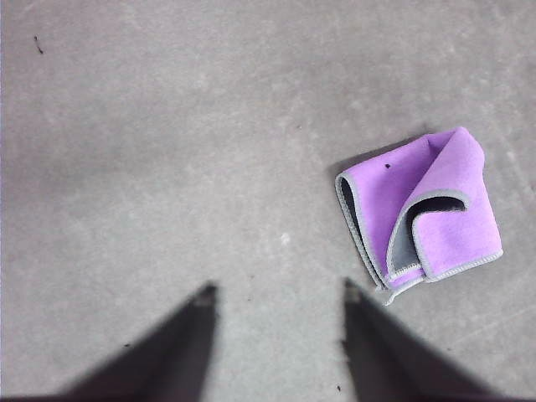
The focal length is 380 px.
How far from the camera would you say the purple fabric is? In cm, please.
Answer:
About 33.9 cm.
I'm about to grab the purple fabric. How wide is it? In cm, please.
Answer:
About 13.6 cm.
